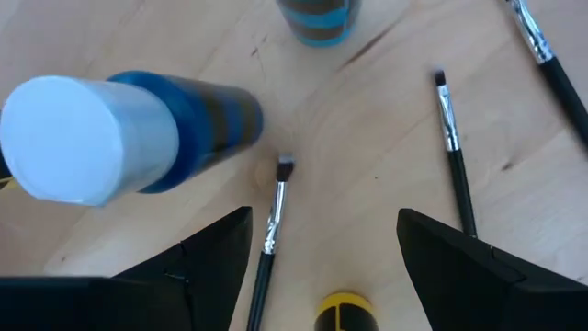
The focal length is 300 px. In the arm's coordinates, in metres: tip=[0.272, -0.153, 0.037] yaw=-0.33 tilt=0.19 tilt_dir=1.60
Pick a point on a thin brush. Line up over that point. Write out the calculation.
Thin brush: pixel (285, 170)
Where the gripper would land: (322, 189)
Gap right in the image ≈ -0.019 m
Gap up in the image ≈ 0.010 m
Image right, in the arm's axes = (cos(yaw), sin(yaw)) = (cos(-0.33), sin(-0.33)) = (0.946, -0.324)
Image up, in the arm's axes = (-sin(yaw), cos(yaw)) = (0.324, 0.946)
Move = gap right · image right + gap up · image up = -0.019 · (0.946, -0.324) + 0.010 · (0.324, 0.946) = (-0.015, 0.016) m
New position = tip + move = (0.272, -0.153) + (-0.015, 0.016) = (0.257, -0.137) m
Distance to move = √((-0.015)² + 0.016²) = 0.022 m
Lined up before the move (within 0.02 m)? 0.022 ≥ 0.02, so no
